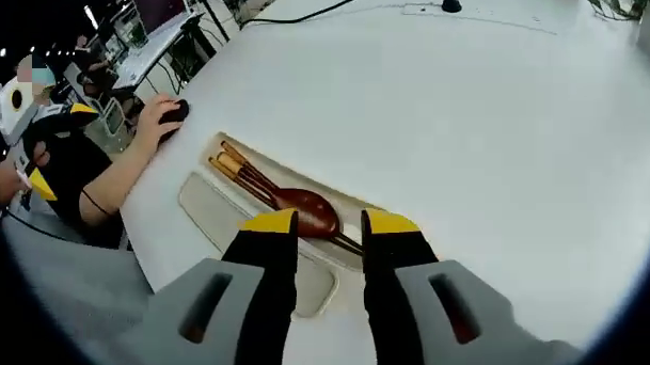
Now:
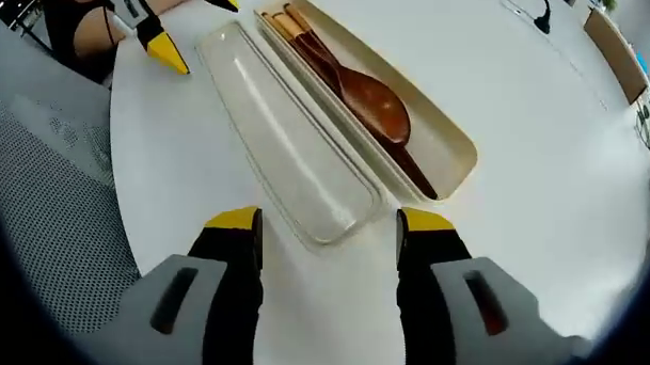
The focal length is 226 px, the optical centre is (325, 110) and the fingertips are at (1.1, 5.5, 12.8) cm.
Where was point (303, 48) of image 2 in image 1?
[247, 181]
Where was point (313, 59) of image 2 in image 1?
[256, 188]
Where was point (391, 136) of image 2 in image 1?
[328, 227]
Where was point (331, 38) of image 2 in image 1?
[263, 164]
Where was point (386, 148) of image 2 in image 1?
[328, 238]
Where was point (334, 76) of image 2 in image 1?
[275, 198]
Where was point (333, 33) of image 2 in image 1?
[262, 160]
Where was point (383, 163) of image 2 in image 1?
[330, 248]
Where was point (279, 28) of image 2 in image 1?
[223, 169]
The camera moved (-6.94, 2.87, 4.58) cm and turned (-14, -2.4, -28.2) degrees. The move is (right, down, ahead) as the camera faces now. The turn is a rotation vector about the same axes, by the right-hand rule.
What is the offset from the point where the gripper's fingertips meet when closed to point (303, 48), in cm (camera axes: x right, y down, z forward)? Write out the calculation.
Same point in image 1: (247, 181)
Lens distortion: too large to triangulate
Estimated depth: about 19.1 cm
Right of the camera: about -1.9 cm
Down from the camera: about -5.4 cm
From the fingertips = (right, down, depth) - fingertips = (-1.9, -5.4, 19.1) - (1.1, 5.5, 12.8) = (-3.0, -10.9, 6.3) cm
Between the fingers? no
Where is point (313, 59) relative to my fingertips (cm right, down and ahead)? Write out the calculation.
Same point in image 1: (256, 188)
Lens distortion: too large to triangulate
Estimated depth: about 18.3 cm
Right of the camera = (x - centre x) * depth / focal length = (313 - 325) * 18.3 / 226 = -1.0 cm
Down from the camera = (y - centre y) * depth / focal length = (59 - 110) * 18.3 / 226 = -4.1 cm
From the fingertips = (right, down, depth) - fingertips = (-1.0, -4.1, 18.3) - (1.1, 5.5, 12.8) = (-2.1, -9.6, 5.5) cm
Between the fingers? no
